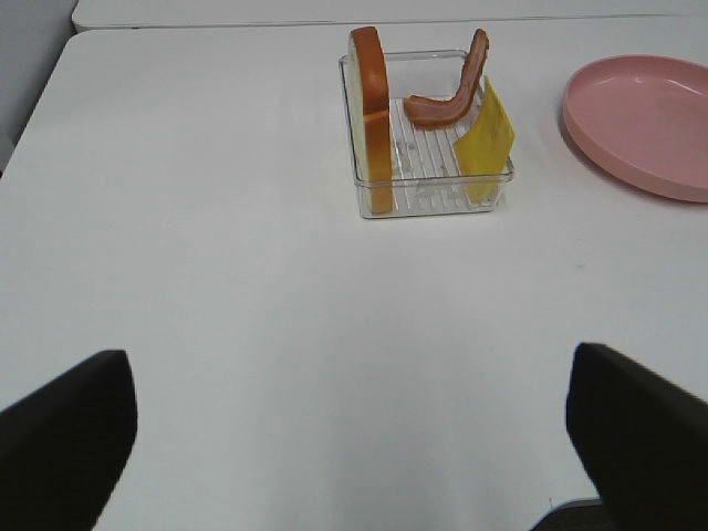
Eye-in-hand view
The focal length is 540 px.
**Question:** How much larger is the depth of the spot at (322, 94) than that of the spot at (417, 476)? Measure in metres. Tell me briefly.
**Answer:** Roughly 0.255 m.

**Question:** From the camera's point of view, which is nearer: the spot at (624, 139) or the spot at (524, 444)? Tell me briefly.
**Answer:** The spot at (524, 444), I think.

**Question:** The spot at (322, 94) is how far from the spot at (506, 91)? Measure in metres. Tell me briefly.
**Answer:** Somewhere around 0.204 m.

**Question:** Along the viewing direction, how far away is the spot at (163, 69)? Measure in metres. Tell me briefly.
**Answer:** Approximately 0.626 m.

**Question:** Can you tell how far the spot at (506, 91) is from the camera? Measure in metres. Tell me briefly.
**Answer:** Roughly 0.609 m from the viewpoint.

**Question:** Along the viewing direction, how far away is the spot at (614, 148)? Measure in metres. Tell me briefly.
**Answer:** Depth: 0.541 m.

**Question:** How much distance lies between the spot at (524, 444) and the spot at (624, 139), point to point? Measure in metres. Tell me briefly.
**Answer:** Looks like 0.340 m.

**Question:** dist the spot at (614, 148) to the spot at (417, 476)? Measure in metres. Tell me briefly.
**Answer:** Approximately 0.377 m.

